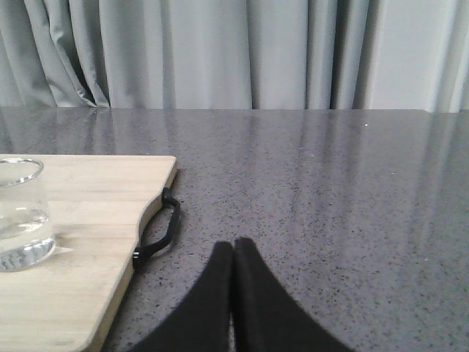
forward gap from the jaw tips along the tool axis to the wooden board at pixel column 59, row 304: 72 millimeters
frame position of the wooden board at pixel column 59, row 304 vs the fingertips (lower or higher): Lower
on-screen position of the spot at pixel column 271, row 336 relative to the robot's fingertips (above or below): Below
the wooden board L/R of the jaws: Left
